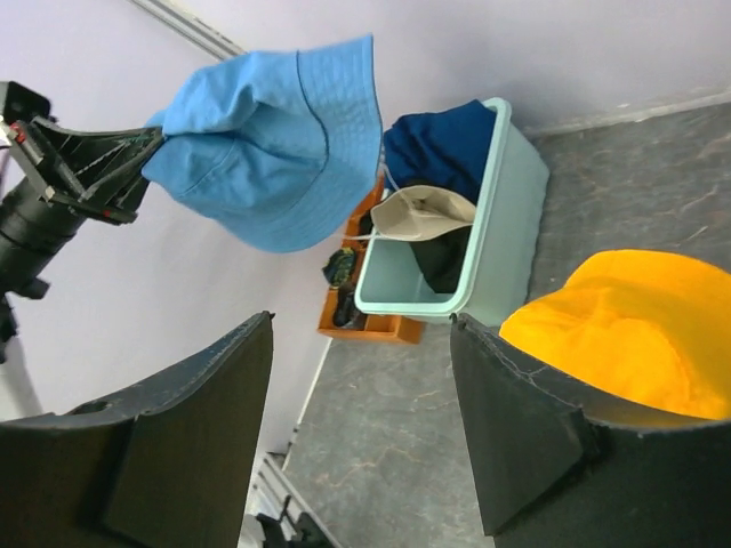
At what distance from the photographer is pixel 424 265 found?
69.4cm

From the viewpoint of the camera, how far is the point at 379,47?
64.5 cm

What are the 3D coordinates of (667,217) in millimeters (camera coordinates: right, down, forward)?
(334, -64, 488)

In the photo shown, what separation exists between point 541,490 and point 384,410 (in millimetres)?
690

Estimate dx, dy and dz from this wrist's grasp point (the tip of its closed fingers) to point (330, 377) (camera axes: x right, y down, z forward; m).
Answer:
(-0.068, 0.189, 0.751)

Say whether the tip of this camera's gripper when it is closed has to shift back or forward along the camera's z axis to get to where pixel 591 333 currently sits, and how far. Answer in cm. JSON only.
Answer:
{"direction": "forward", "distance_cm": 11.4}

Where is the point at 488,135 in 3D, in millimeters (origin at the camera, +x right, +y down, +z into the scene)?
(163, -185, 588)

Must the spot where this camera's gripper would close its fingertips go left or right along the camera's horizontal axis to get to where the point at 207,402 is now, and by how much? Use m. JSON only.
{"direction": "left", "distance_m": 0.029}

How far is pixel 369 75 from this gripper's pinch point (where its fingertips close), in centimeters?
19.9

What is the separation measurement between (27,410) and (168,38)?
0.653 meters

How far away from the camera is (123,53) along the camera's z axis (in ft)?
2.456

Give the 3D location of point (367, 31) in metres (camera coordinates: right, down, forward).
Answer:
(0.003, -0.344, 0.624)

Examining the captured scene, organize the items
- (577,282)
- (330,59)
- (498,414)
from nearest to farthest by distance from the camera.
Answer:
1. (498,414)
2. (330,59)
3. (577,282)

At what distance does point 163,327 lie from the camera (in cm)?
84.0

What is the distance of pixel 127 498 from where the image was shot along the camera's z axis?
0.202 ft

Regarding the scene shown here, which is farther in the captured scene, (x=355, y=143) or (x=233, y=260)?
(x=233, y=260)

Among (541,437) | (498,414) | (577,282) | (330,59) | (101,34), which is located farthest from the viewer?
(101,34)

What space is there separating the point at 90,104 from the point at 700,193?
877 millimetres

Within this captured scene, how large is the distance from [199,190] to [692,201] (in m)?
0.501

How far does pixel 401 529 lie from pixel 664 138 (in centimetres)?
60.8

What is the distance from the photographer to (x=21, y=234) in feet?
1.214

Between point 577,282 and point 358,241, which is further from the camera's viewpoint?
point 358,241

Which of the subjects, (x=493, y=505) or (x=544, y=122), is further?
(x=544, y=122)

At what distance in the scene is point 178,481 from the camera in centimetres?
7.5

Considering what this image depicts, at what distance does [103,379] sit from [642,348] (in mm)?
847

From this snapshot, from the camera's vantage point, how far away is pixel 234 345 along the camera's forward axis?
11.0 centimetres

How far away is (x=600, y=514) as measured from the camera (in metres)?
0.061
